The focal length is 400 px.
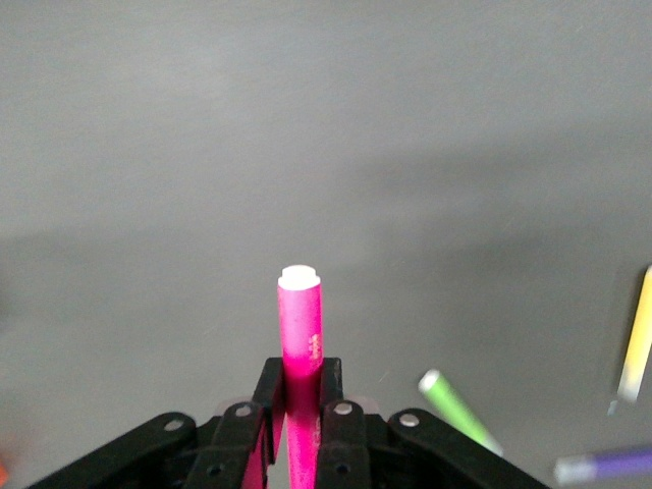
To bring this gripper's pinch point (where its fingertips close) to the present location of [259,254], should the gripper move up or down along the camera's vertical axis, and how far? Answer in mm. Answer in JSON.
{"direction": "up", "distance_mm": 58}

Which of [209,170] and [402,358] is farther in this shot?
[402,358]

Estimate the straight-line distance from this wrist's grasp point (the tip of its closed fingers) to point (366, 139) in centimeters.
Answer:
21.4

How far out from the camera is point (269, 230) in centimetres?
34.2

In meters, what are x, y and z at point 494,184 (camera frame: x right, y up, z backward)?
(0.134, 0.052, -0.319)

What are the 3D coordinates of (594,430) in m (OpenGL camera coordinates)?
(0.269, -0.184, -0.397)

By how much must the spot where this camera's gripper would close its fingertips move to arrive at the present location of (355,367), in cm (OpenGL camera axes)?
(3.6, -5.3, -22.1)

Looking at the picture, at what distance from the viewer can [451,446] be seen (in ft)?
0.324

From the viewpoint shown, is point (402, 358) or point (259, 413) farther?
point (402, 358)

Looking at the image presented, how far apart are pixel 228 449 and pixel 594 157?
0.339 m

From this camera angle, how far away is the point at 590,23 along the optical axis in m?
0.278

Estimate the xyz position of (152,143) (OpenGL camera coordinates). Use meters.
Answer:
(-0.145, 0.087, -0.321)

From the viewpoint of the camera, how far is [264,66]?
298mm

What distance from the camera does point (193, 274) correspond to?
35.9 centimetres

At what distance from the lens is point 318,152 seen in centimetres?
31.8

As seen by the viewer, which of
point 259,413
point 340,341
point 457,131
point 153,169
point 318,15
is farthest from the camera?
point 340,341

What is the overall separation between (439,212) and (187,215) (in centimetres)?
21.4

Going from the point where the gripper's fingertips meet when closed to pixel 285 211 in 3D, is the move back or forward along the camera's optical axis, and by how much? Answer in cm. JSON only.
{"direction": "forward", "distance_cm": 17.1}

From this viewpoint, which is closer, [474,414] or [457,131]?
[457,131]

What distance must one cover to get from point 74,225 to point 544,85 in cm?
40.5

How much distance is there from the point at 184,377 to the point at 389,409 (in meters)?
0.211

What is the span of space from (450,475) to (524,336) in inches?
12.40

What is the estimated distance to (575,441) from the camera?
40.3cm

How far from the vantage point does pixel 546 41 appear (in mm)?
283

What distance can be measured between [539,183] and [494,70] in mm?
96

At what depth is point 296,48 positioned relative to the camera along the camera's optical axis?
29.3 cm

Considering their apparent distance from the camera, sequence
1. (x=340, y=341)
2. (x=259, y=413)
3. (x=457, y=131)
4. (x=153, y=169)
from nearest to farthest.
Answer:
1. (x=259, y=413)
2. (x=457, y=131)
3. (x=153, y=169)
4. (x=340, y=341)
